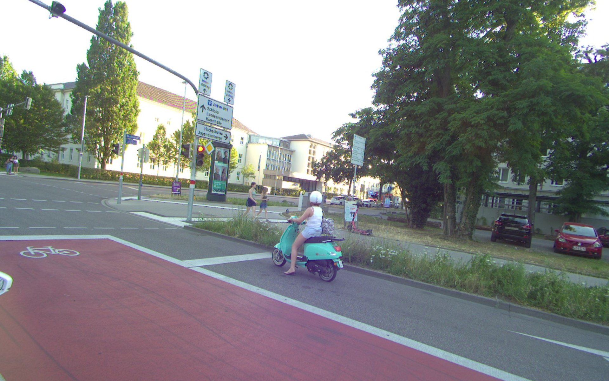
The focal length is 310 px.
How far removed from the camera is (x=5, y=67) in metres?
40.5

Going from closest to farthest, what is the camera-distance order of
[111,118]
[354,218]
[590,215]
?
[354,218], [590,215], [111,118]

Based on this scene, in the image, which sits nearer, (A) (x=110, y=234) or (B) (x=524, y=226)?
(A) (x=110, y=234)

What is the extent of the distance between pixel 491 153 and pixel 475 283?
10526 millimetres

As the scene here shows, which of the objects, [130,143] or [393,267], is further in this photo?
[130,143]

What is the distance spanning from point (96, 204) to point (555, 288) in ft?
57.0

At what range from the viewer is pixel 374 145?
18.6 metres

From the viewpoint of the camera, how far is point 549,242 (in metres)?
22.1

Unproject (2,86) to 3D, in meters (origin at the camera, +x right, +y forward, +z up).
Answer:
(-34.02, 35.12, 12.15)

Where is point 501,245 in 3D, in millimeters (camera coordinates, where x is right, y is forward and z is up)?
(10009, 15983, -2284)

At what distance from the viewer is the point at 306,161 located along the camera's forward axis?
78.2 m

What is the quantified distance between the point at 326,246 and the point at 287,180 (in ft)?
197

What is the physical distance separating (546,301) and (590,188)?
85.3 feet

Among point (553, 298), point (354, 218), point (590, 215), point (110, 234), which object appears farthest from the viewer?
point (590, 215)

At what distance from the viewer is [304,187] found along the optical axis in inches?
2987

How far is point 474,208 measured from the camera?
15121mm

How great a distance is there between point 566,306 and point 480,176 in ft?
33.9

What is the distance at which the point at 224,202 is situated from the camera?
951 inches

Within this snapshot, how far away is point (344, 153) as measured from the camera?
36188mm

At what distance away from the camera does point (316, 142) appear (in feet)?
260

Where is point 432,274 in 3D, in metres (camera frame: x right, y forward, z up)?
(2.73, 6.76, -1.57)

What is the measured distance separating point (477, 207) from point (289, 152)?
67083 millimetres
